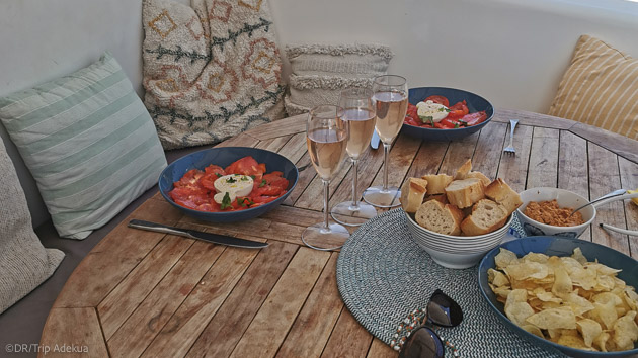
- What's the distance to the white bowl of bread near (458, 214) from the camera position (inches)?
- 43.2 in
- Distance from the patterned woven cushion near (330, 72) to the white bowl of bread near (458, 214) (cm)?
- 124.4 cm
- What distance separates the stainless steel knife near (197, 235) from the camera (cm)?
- 122.4 cm
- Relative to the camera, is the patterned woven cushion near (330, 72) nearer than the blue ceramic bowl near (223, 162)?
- nope
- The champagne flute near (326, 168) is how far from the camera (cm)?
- 116.2 cm
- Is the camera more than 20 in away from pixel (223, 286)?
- yep
